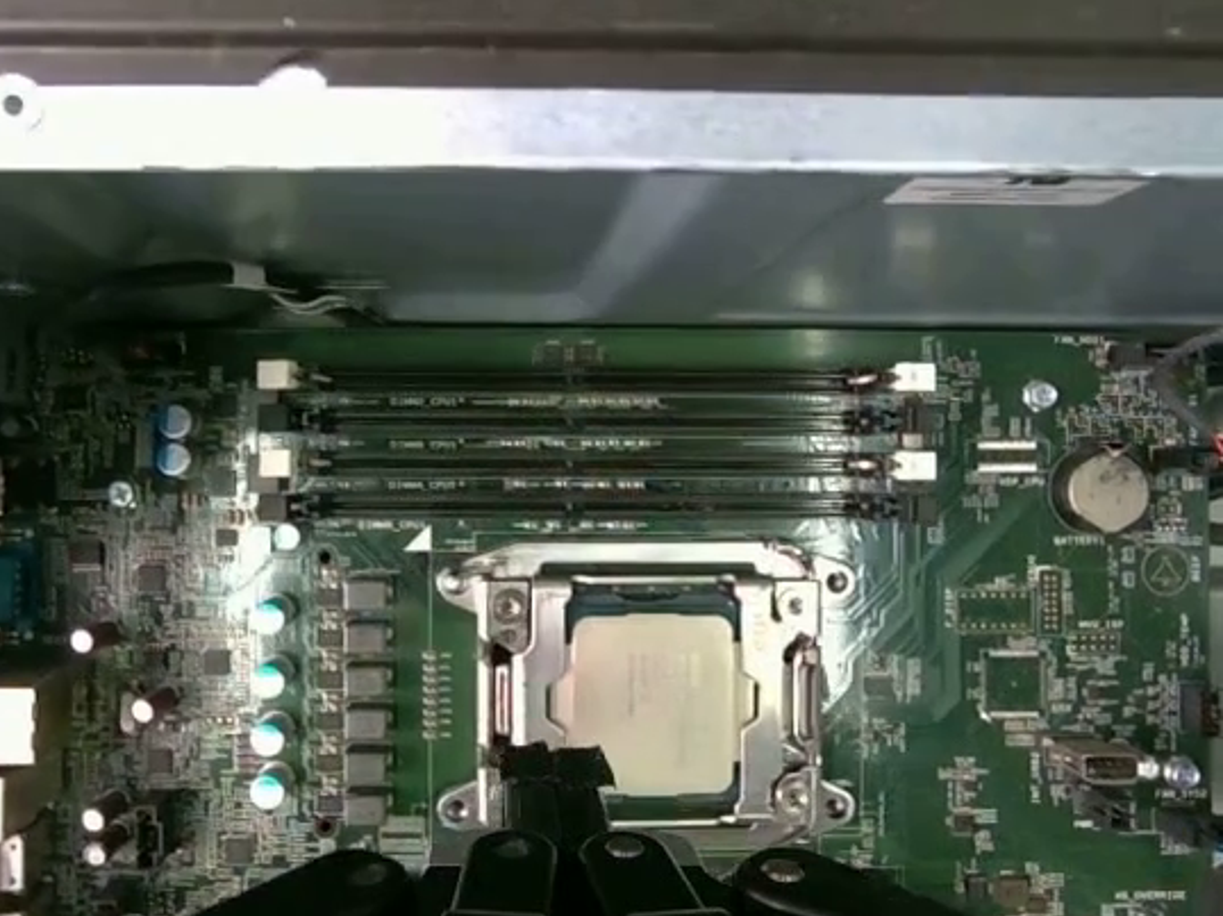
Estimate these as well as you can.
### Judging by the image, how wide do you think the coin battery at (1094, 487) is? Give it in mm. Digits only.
24

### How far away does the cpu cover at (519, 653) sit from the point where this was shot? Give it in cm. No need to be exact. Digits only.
22

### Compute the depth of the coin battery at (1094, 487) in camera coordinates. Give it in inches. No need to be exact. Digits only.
9

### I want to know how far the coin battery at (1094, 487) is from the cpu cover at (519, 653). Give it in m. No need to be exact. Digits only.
0.15

